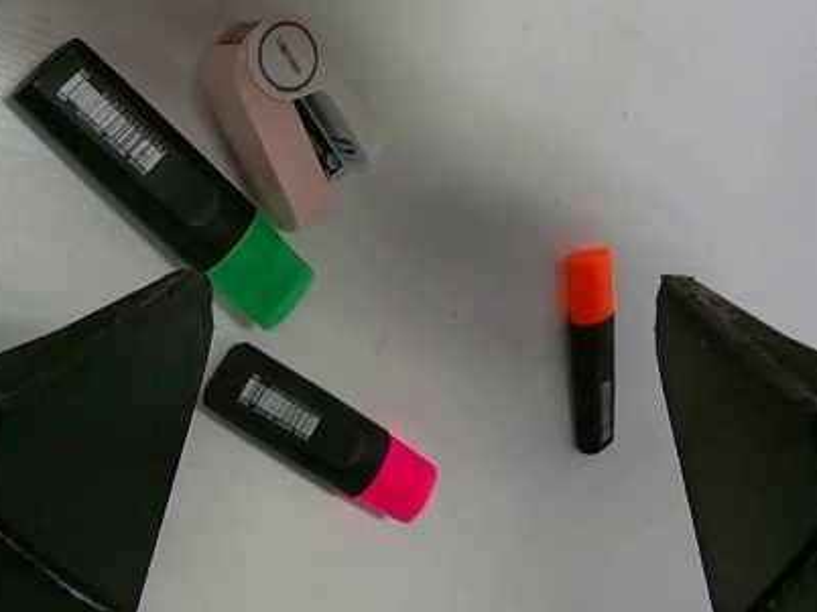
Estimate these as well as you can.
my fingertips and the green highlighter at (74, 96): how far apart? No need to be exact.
roughly 12 cm

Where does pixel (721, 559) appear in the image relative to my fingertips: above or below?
below

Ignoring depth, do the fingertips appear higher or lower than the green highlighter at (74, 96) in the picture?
lower

